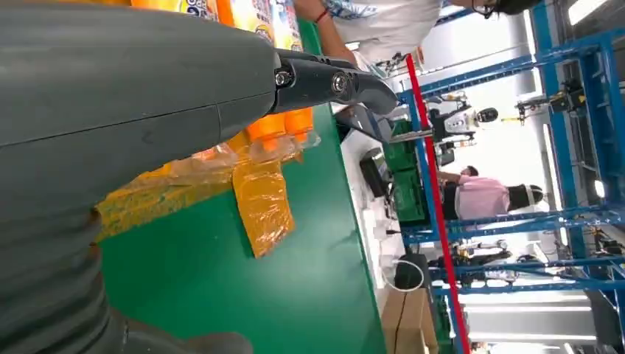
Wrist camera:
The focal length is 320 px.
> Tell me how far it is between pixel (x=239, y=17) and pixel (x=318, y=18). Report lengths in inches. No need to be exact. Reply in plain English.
Straight-line distance, pixel (x=239, y=17) to pixel (x=318, y=18): 19 inches.
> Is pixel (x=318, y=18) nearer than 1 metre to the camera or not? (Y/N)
Y
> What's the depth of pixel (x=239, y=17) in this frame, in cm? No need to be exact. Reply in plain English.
The estimated depth of pixel (x=239, y=17) from the camera is 38 centimetres.
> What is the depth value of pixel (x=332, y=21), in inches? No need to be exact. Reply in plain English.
Pixel (x=332, y=21) is at a depth of 33 inches.
